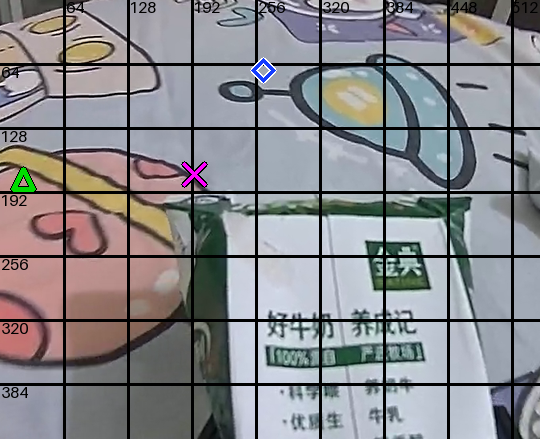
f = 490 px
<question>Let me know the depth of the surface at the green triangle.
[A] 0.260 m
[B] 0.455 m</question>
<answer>A</answer>
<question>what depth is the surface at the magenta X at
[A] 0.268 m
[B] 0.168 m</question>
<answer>A</answer>
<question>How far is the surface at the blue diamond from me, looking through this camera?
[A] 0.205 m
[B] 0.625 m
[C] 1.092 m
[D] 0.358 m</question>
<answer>D</answer>
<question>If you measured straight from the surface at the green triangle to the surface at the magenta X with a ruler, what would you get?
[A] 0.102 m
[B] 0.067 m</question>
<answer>A</answer>
